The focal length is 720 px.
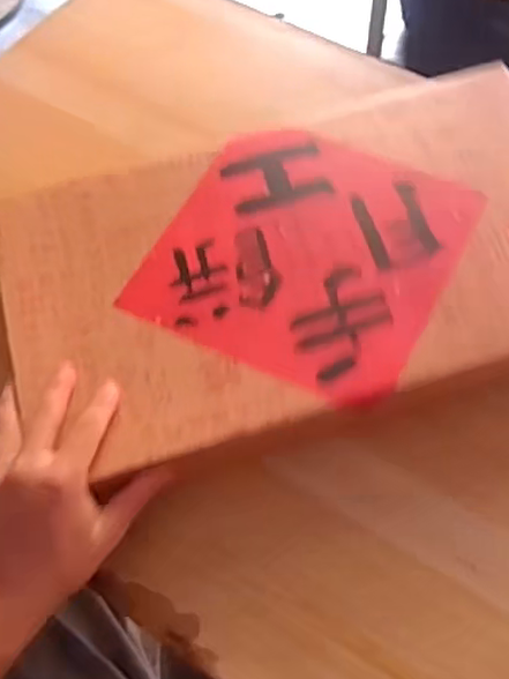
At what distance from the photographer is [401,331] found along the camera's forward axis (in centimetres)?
53.9

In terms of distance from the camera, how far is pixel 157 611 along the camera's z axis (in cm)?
50.7

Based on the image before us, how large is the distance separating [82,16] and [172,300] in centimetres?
45.6

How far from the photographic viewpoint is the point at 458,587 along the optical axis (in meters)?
0.516

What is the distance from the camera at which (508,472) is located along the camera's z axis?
0.542 metres

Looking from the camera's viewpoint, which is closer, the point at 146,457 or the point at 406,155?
the point at 146,457

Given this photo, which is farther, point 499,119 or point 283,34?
point 283,34

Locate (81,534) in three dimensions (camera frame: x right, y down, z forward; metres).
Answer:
(-0.115, 0.130, 0.483)

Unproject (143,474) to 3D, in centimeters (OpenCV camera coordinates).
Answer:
(-7.8, 9.5, 51.2)

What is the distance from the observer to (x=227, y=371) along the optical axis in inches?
21.19

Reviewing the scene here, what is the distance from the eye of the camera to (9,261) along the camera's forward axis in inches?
23.72

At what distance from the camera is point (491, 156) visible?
59.9 cm

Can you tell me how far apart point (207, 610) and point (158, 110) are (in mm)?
546

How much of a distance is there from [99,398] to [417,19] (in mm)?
1053

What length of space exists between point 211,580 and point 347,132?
38.9cm

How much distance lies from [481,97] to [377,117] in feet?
0.306

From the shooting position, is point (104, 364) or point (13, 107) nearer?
point (104, 364)

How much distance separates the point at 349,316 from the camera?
549 millimetres

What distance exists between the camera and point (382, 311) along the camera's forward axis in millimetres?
549

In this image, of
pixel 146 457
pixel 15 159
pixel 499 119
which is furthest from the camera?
pixel 15 159

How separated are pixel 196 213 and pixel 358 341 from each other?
0.181 m

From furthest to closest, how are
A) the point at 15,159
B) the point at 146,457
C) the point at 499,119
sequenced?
the point at 15,159 → the point at 499,119 → the point at 146,457

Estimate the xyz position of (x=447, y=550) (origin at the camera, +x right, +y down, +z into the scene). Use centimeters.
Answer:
(14.5, 15.8, 52.9)
